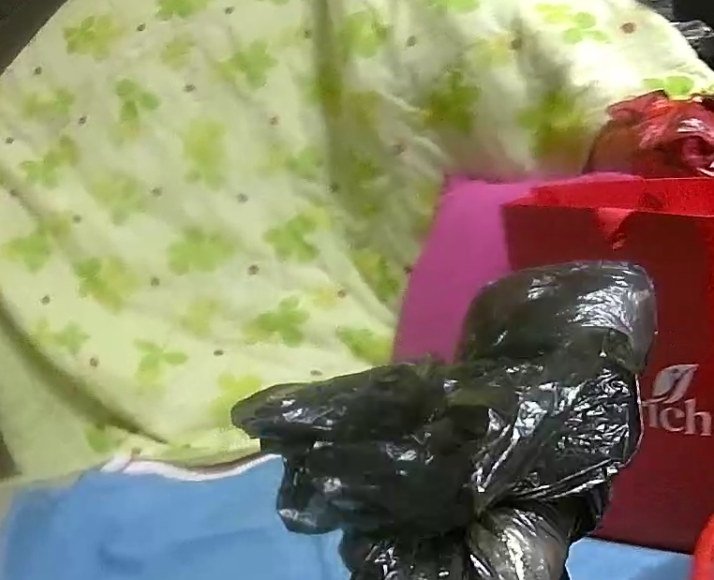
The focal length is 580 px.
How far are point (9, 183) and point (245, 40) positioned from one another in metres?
0.555

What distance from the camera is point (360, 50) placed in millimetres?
908

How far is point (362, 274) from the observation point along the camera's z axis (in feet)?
3.602

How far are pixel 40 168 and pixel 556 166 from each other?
97.9cm

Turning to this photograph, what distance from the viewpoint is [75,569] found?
66.1 centimetres

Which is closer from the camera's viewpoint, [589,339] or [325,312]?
[589,339]

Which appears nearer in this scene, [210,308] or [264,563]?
[264,563]

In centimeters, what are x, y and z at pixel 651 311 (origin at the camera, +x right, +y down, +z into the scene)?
(7.1, 0.3, 12.7)

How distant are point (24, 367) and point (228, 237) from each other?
1.692 ft

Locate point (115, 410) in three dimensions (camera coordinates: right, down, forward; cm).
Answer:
(-45.5, 20.1, 99.0)

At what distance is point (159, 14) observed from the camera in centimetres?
106.8

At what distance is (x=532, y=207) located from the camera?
41.0 cm

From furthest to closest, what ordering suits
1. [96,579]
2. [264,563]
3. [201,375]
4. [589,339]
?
1. [201,375]
2. [96,579]
3. [264,563]
4. [589,339]

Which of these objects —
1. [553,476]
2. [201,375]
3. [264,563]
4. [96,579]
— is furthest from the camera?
[201,375]

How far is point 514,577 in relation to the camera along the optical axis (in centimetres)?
8.5

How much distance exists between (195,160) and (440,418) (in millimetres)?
1091

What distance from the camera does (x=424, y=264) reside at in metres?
0.775

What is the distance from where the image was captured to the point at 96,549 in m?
0.686

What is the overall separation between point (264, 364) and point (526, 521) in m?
0.963

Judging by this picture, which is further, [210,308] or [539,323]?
[210,308]

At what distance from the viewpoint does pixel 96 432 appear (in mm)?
1072

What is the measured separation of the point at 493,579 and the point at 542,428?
2.8cm

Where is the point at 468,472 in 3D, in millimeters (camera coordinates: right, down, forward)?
(18, 30, 90)
